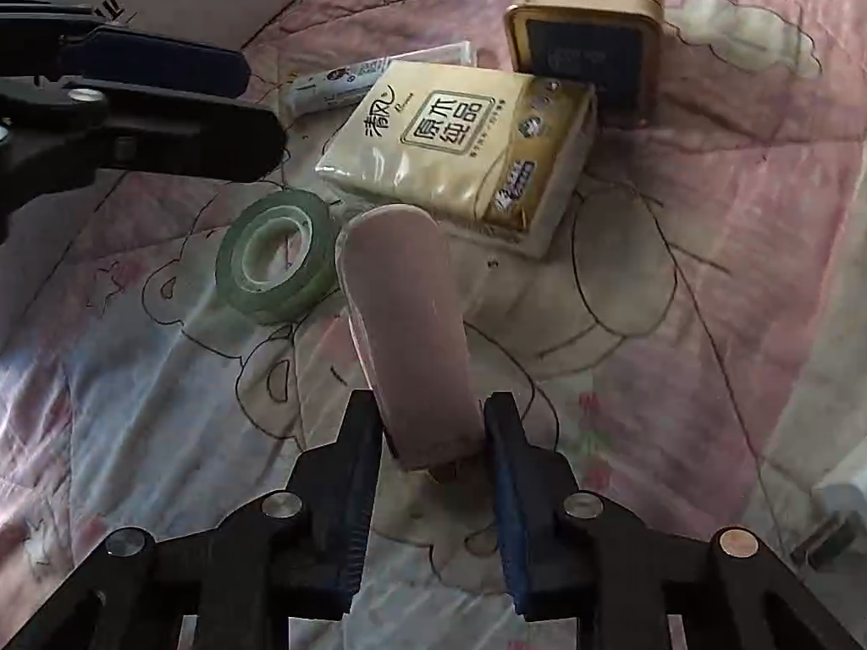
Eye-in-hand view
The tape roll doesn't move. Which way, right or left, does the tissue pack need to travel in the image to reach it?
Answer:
Left.
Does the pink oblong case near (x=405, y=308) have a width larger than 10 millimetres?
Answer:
Yes.
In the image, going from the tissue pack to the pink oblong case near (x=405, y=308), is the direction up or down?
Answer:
Down.
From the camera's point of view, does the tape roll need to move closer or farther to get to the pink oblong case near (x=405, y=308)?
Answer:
Closer.
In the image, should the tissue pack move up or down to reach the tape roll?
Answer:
Down.
